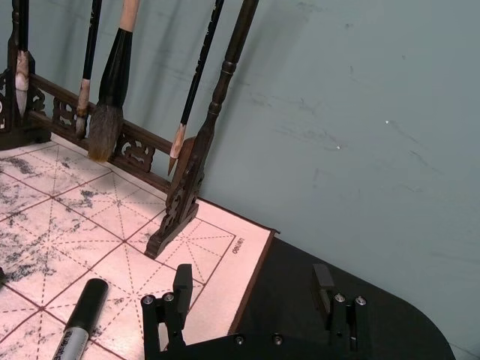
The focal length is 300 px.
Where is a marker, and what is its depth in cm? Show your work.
Position in the image: (82, 322)
Edge pixels: (70, 316), (94, 327)
Size in pixels = √((94 - 70)² + (327 - 316)²) = 26 px
Real size ≈ 1.9 cm
Depth = focal length · real size / size in pixels = 300 · 1.9 / 26 = 21.9 cm
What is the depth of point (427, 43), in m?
0.318
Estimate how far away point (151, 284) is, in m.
0.286
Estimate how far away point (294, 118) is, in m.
0.384
